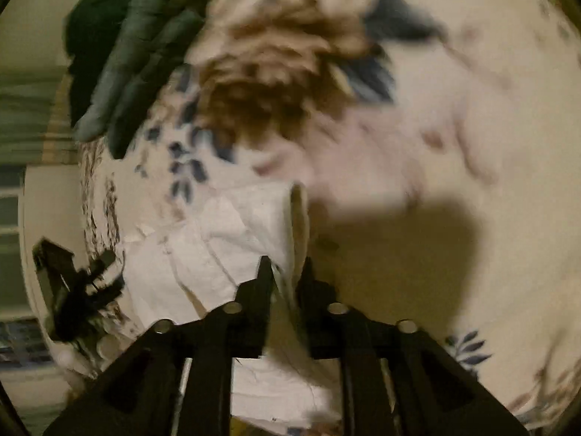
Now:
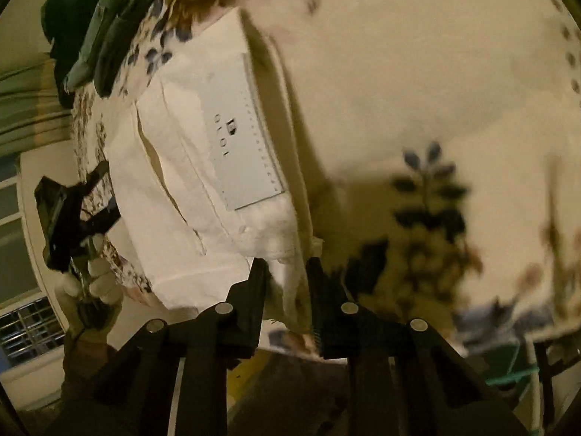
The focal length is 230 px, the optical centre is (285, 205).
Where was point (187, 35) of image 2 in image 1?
[228, 154]
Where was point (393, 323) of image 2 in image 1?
on the gripper
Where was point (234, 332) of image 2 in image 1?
on the gripper
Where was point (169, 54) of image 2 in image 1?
[202, 166]
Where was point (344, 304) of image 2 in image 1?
on the gripper
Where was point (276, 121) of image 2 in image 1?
hidden
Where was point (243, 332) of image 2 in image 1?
on the gripper
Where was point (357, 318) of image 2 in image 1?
on the gripper
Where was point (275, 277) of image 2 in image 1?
out of view
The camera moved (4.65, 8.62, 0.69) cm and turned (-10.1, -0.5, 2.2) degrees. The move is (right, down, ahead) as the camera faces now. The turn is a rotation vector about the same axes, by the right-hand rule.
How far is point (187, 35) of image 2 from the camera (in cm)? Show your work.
In image 1: (228, 154)
Lens distortion: too large to triangulate
Depth by eye ~ 14.9 cm
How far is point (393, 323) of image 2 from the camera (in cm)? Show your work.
In image 1: it moves with the camera, so can't triangulate
Depth by eye ~ 6.5 cm
